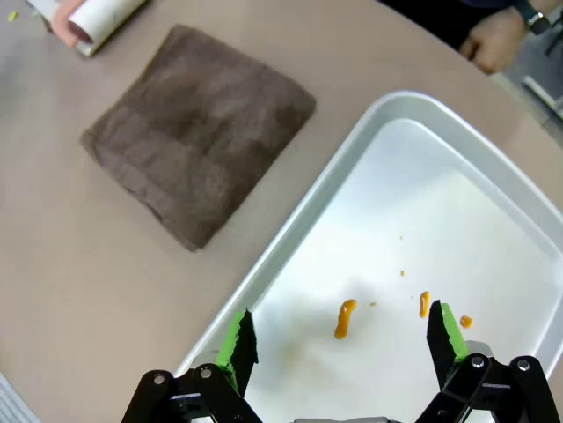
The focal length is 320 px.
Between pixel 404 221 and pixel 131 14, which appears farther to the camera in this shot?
pixel 131 14

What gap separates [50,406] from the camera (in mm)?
225

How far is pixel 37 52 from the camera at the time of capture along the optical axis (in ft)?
0.949

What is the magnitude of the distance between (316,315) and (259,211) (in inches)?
3.60

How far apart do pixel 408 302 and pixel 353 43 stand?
0.795 ft

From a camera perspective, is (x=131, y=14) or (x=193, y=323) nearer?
(x=193, y=323)

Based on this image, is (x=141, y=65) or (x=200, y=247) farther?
(x=141, y=65)

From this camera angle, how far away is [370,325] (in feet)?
0.769

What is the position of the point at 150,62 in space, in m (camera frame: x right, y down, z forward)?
(-0.120, -0.150, 0.263)

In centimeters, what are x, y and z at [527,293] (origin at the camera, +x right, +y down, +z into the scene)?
(23.7, 6.8, 23.3)

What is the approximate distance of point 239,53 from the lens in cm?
26.2

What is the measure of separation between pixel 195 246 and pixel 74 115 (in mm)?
194

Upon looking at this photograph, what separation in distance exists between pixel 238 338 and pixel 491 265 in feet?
0.787

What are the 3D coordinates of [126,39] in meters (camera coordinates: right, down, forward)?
(-0.164, -0.197, 0.283)

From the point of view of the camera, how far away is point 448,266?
24.0 centimetres

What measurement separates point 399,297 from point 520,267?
131mm

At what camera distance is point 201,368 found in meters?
0.092

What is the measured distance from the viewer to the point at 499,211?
0.806 ft

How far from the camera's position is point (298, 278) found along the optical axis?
24.1 centimetres

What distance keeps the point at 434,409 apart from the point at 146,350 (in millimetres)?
234

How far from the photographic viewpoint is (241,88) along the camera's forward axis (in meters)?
0.258
